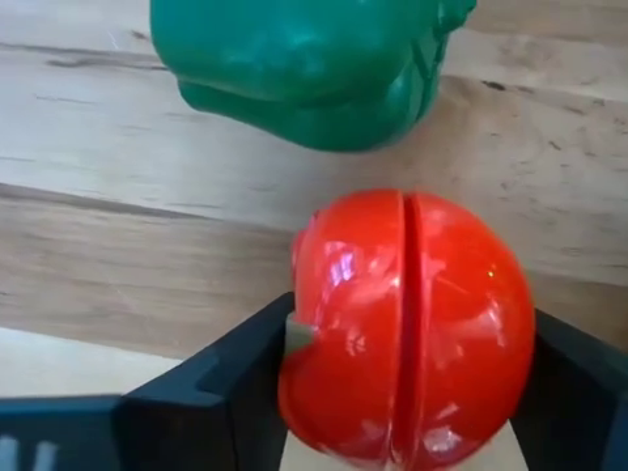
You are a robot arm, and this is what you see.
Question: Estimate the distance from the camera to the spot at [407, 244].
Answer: Around 0.08 m.

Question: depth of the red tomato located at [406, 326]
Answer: Around 0.07 m.

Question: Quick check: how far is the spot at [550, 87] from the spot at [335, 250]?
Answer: Around 0.07 m.

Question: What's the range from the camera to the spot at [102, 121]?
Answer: Around 0.12 m.

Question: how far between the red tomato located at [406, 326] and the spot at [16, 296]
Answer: Around 0.13 m.

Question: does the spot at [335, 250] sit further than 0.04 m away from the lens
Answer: Yes.

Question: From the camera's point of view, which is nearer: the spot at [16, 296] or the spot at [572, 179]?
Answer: The spot at [572, 179].

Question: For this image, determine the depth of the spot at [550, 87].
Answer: Around 0.10 m.

